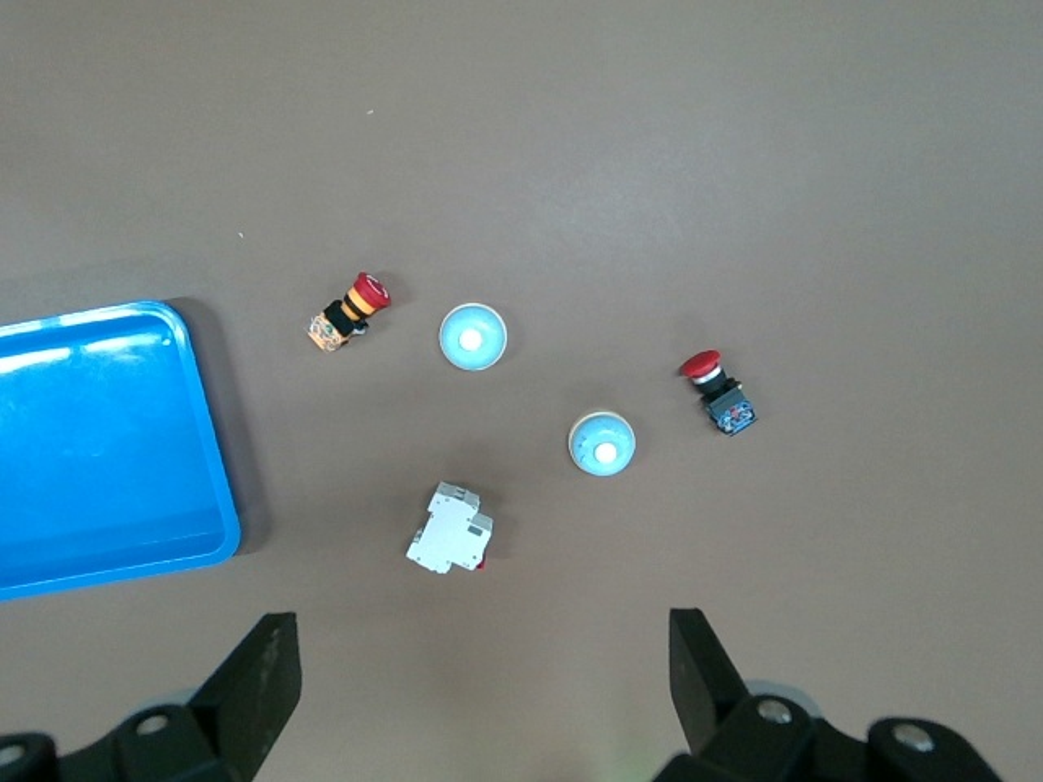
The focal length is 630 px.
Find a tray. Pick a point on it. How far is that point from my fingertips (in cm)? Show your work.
Where the fingertips would meet: pixel (483, 623), depth ≈ 16.4 cm
Tray: pixel (114, 481), depth ≈ 63.2 cm
Forward = object depth − fingertip depth = 63.2 − 16.4 = 46.8 cm
Right of the fingertips ≈ -40.4 cm
Down from the fingertips ≈ 2.9 cm
Total distance = √(forward² + right² + down²) = √(46.8² + (-40.4)² + 2.9²) = 61.9 cm
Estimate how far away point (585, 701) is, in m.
0.672
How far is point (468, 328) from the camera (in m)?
0.565
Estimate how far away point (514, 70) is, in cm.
56.3
